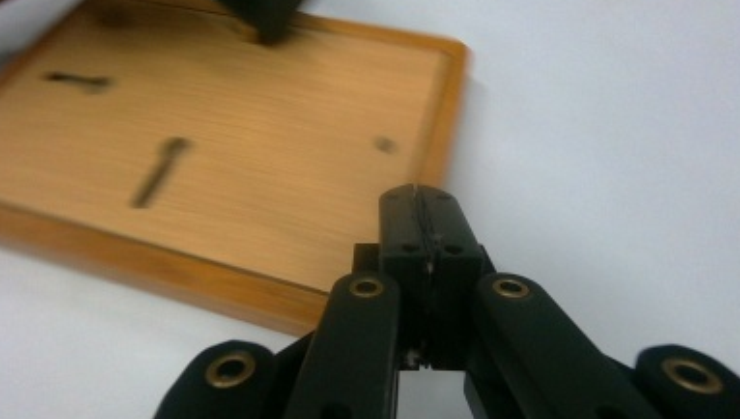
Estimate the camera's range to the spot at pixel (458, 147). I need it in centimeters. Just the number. 15.9
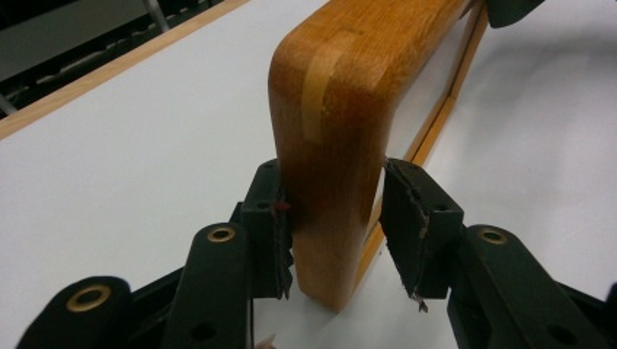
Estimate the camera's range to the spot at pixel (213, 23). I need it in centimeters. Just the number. 38.0
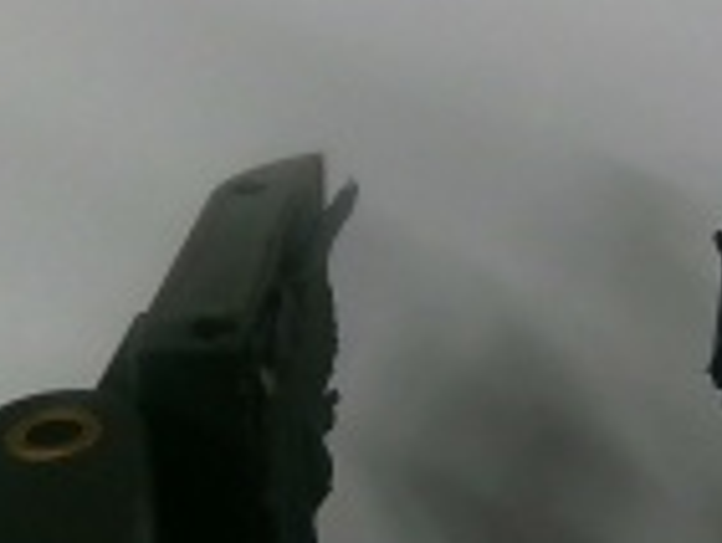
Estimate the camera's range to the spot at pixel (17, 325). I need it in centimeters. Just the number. 12.9
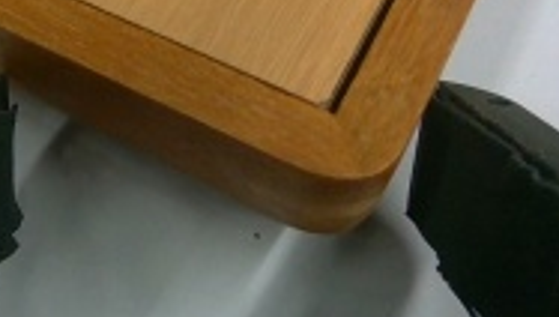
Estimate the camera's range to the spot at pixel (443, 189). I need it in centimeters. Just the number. 8.9
